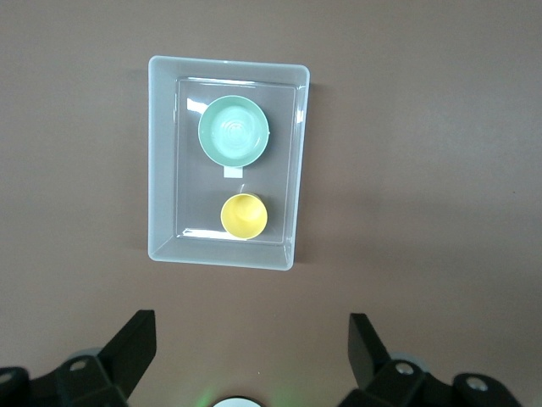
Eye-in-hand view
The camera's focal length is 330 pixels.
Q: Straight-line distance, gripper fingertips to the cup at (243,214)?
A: 41.2 centimetres
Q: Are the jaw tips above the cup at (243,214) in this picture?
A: no
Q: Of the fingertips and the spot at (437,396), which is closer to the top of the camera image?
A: the fingertips
